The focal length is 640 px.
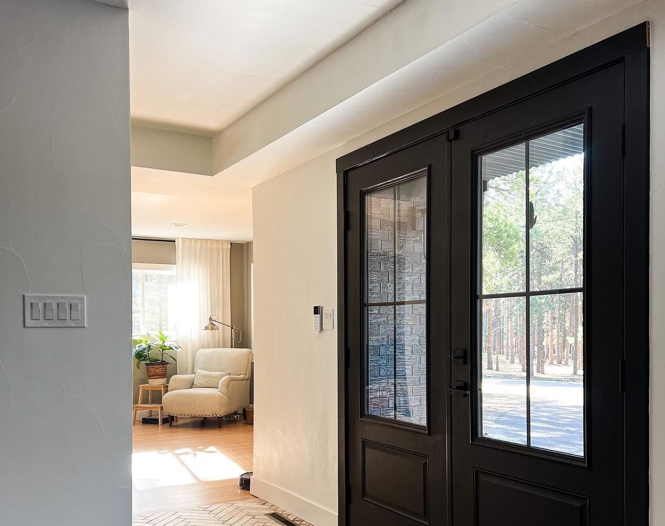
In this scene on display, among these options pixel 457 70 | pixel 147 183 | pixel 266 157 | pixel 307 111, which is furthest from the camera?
pixel 147 183

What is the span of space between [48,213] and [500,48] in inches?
64.3

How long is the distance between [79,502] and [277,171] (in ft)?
8.14

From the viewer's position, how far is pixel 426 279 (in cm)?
279

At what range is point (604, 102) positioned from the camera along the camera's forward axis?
2.02 m

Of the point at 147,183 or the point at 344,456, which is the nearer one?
the point at 344,456

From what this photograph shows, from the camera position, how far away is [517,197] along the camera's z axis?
2348 millimetres

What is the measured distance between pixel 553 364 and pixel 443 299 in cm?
60

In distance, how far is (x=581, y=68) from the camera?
2.09m

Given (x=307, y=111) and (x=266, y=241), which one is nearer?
(x=307, y=111)

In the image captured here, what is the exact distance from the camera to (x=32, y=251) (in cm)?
204

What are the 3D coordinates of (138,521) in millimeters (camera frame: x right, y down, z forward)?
(-1136, 1518, 3729)

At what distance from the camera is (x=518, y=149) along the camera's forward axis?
7.73 feet

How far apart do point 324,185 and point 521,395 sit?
1.77 meters

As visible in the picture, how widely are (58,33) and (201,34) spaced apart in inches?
25.8

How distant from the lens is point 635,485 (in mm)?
1863

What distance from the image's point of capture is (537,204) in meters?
2.27

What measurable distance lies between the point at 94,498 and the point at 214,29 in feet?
5.99

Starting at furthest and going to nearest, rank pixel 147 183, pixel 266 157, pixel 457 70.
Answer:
pixel 147 183 → pixel 266 157 → pixel 457 70

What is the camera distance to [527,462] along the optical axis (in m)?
2.25

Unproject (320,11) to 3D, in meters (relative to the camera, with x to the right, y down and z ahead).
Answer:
(-0.04, -0.97, 2.46)

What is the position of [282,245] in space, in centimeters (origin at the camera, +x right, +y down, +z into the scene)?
(-32, -11, 409)

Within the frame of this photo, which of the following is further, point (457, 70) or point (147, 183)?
point (147, 183)
